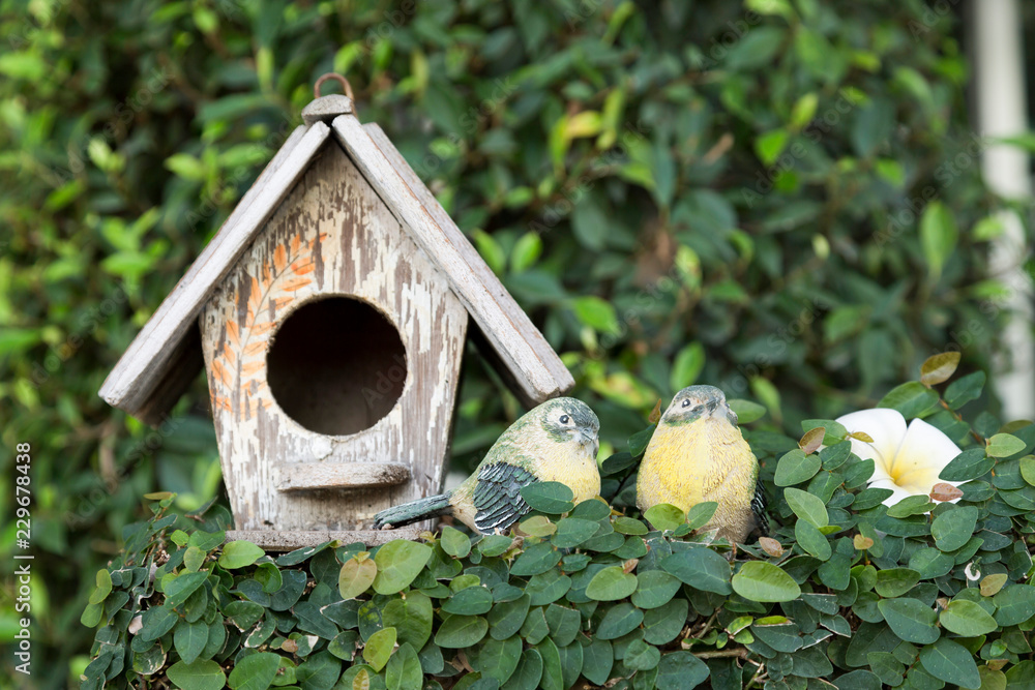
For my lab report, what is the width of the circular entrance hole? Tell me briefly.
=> Probably around 7.0 cm.
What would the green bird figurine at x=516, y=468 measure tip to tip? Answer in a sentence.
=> I make the green bird figurine at x=516, y=468 about 9.4 cm.
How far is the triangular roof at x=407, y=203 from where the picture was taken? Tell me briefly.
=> About 45.6 cm.
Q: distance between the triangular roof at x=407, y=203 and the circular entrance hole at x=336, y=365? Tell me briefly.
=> Looks like 16.3 cm.
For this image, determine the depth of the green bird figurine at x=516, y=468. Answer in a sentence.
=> The green bird figurine at x=516, y=468 sits about 44.0 cm away.
